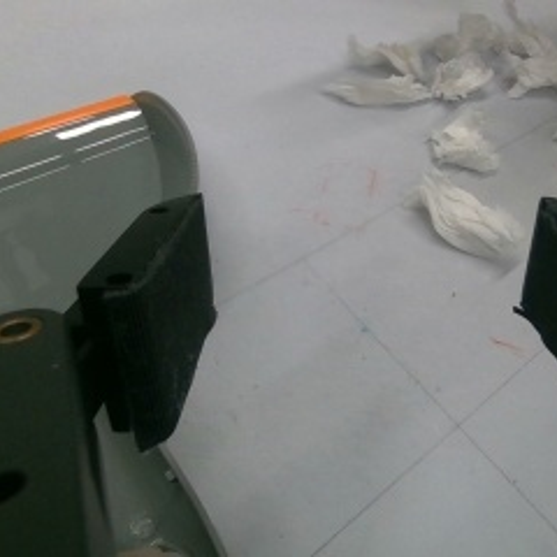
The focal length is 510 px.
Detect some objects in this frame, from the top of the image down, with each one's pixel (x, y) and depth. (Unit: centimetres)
1. crumpled white tissue: [476, 33], 35.3 cm
2. crumpled white tissue: [527, 40], 33.8 cm
3. crumpled white tissue: [404, 59], 32.2 cm
4. crumpled white tissue: [458, 77], 30.0 cm
5. crumpled white tissue: [384, 91], 28.8 cm
6. crumpled white tissue: [463, 142], 26.8 cm
7. crumpled white tissue: [469, 226], 22.9 cm

